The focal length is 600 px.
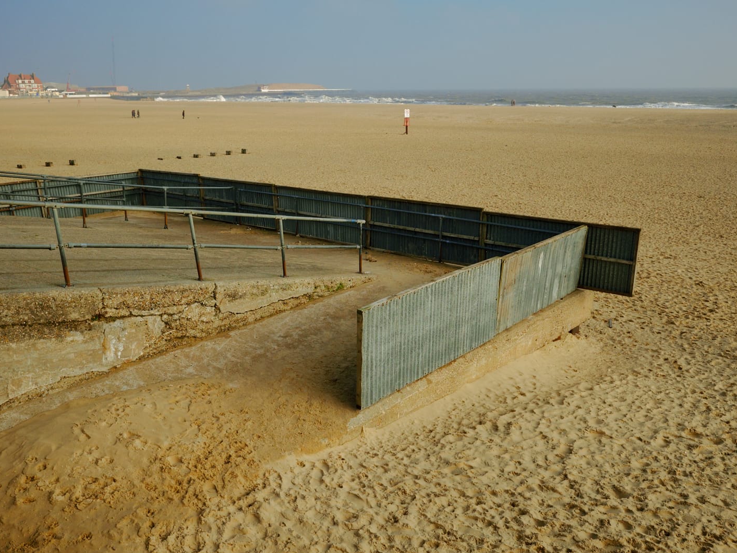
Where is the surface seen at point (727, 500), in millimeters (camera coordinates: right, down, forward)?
(3503, 2188, 5818)

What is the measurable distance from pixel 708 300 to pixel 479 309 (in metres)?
6.63

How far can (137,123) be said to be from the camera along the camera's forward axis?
5869 centimetres

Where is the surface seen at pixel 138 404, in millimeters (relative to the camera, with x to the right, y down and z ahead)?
(-2436, 1353, 6355)

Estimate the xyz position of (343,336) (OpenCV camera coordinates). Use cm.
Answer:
(-34, 82, 817)

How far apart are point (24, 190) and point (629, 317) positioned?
46.9 ft

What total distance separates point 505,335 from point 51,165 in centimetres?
2615

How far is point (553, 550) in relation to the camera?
4.95m

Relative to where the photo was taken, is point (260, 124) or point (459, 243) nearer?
point (459, 243)

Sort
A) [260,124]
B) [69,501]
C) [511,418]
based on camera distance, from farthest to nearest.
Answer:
[260,124], [511,418], [69,501]

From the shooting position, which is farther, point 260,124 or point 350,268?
point 260,124

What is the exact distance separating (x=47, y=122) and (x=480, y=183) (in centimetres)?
5244

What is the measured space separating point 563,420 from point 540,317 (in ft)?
7.06

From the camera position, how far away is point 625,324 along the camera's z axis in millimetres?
10861

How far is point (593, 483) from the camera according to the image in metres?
6.01

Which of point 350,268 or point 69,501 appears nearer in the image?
point 69,501

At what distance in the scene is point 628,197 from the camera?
21832 mm

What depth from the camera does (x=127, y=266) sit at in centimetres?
836

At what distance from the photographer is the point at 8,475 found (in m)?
5.26

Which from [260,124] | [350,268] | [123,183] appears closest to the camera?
[350,268]

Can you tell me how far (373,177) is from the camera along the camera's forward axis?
25581 mm

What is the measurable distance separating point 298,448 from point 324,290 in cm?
361

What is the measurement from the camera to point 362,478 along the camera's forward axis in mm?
5826
